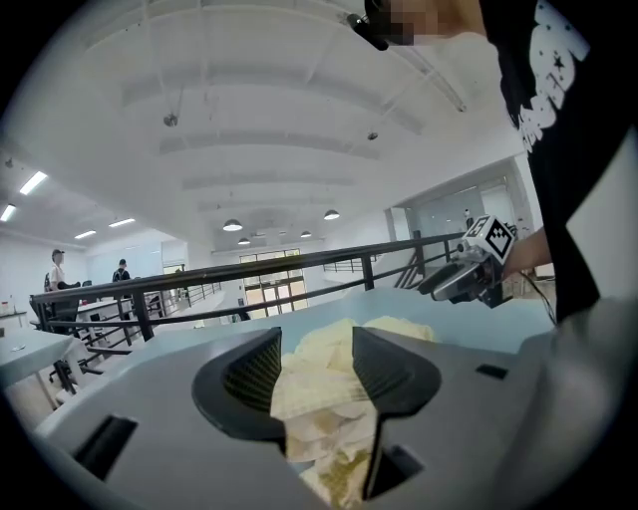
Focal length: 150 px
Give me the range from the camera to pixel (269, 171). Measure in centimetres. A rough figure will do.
407 centimetres

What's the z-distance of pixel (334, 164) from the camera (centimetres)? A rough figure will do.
437 centimetres

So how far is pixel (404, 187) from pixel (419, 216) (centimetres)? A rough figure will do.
199 centimetres

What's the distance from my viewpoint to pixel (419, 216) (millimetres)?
5296 millimetres

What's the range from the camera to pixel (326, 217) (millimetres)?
5246 millimetres

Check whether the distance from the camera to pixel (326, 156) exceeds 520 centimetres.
No

